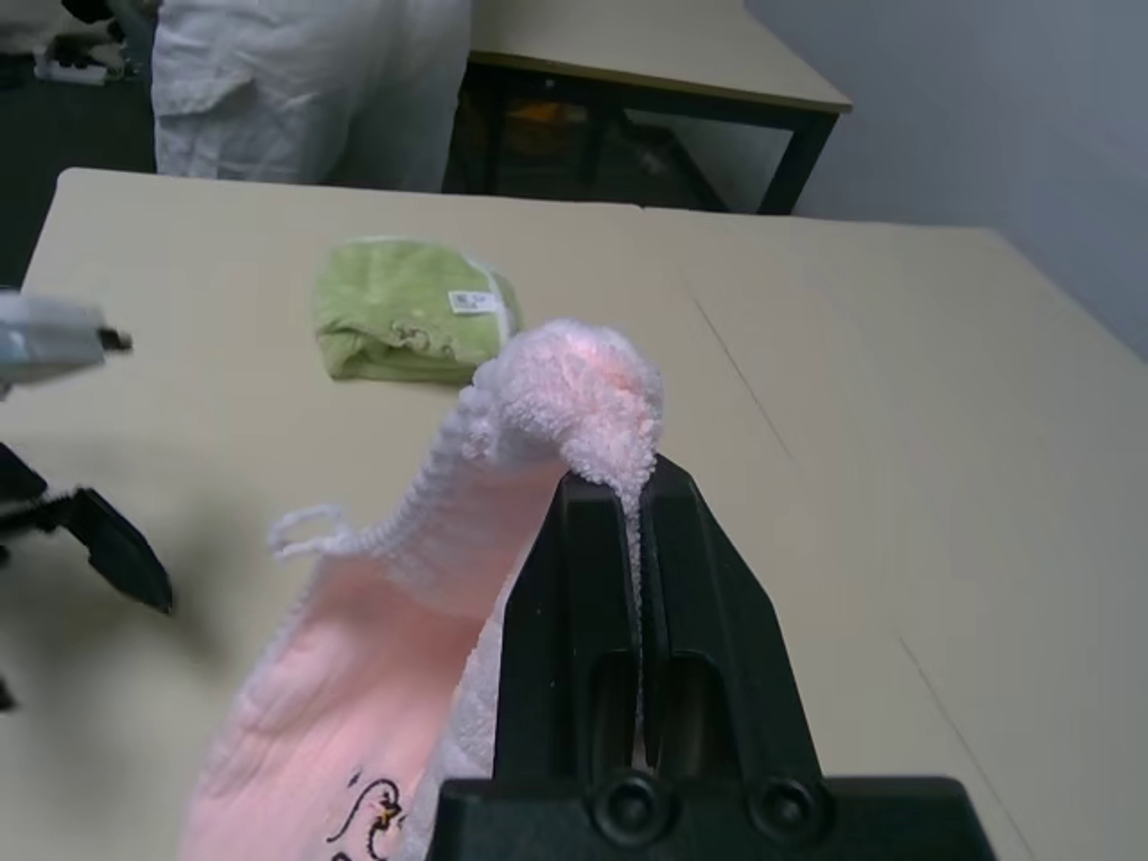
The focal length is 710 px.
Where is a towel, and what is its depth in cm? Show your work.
Pixel: (408, 309)
Edges: (315, 305), (520, 313)
Apparent size = √((520 − 315)² + (313 − 305)²) = 205 px
True size ≈ 15.6 cm
Distance from the camera = focal length × true size ÷ apparent size = 710 × 15.6 ÷ 205 = 54.0 cm
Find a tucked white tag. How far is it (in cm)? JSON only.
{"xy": [463, 304], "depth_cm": 53.2}
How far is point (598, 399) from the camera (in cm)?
12.2
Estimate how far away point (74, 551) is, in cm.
38.3
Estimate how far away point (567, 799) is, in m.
0.063
